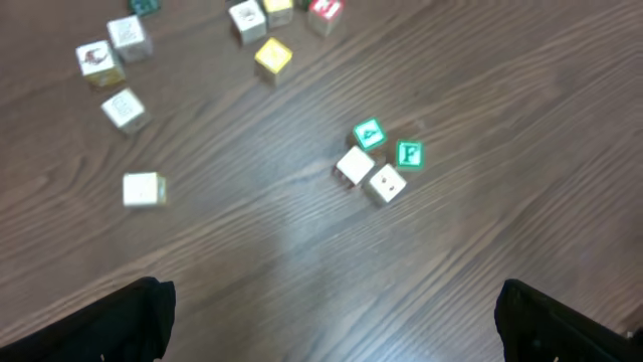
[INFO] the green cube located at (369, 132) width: 3.2 centimetres
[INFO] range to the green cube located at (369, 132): 35.3 centimetres
